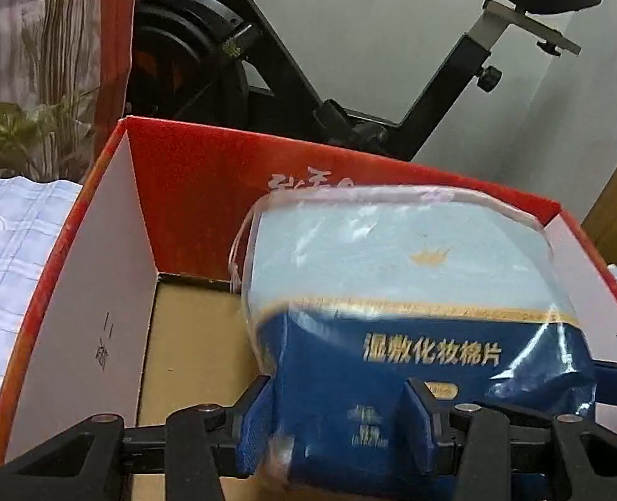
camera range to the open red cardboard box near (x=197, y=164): 24.5 centimeters.
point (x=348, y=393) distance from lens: 13.8 centimeters.
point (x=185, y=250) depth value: 28.2 centimeters.
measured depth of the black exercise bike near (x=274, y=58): 88.8 centimeters.
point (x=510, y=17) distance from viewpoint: 68.2 centimeters.
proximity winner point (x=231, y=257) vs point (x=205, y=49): Point (x=231, y=257).
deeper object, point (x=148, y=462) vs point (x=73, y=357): Point (x=73, y=357).
